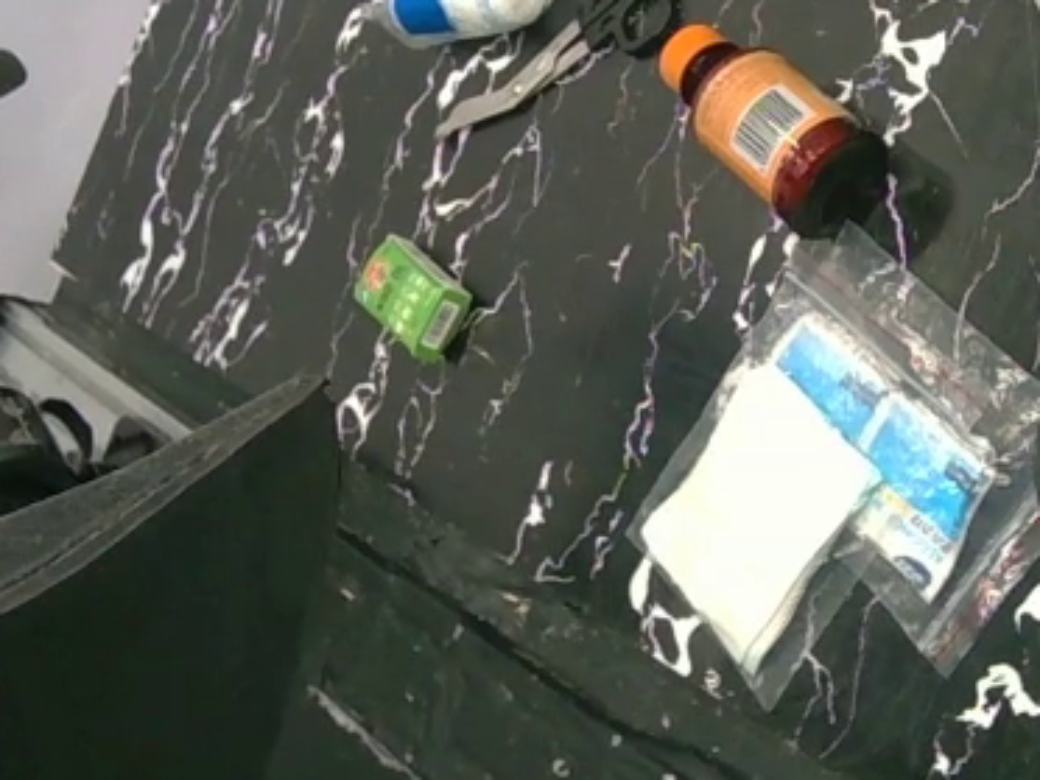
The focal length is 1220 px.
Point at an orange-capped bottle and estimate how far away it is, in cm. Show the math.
Pixel: (784, 138)
Endpoints: (727, 167), (807, 81)
Span in pixels = √((807 - 727)² + (167 - 81)²) = 117 px
Physical span ≈ 4.1 cm
Distance = focal length · physical span / span in pixels = 1220 · 4.1 / 117 = 42.8 cm
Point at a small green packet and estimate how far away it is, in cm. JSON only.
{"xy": [406, 292], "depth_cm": 55.3}
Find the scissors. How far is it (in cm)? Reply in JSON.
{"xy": [627, 15], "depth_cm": 54.3}
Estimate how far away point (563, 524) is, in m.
0.49
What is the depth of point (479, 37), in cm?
60.4
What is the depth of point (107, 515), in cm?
9.6
